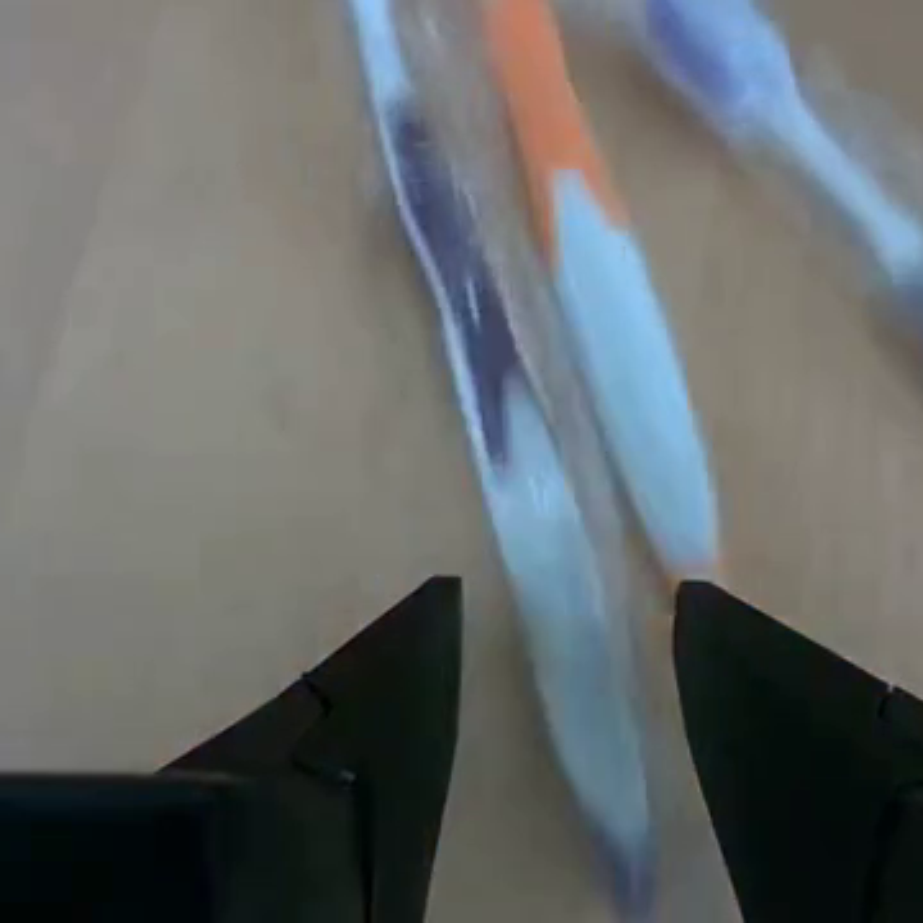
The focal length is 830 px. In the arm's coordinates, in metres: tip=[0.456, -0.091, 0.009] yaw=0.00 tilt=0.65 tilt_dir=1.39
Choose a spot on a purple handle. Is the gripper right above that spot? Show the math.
Purple handle: at (521, 488)
Spot straight below the gripper: (550, 623)
Error right in the picture ≈ -0.005 m
Error up in the picture ≈ 0.019 m
Picture right, in the arm's axes = (cos(yaw), sin(yaw)) = (cos(0.00), sin(0.00)) = (1.000, 0.000)
Picture up, in the arm's axes = (-sin(yaw), cos(yaw)) = (0.000, 1.000)
Move = error right × picture right + error up × picture up = -0.005 × (1.000, 0.000) + 0.019 × (0.000, 1.000) = (-0.005, 0.019) m
Target = tip + move = (0.456, -0.091) + (-0.005, 0.019) = (0.451, -0.072) m
Distance to move = √((-0.005)² + 0.019²) = 0.01965 m
Lined up (within 0.02 m)? 0.01965 < 0.02, so yes
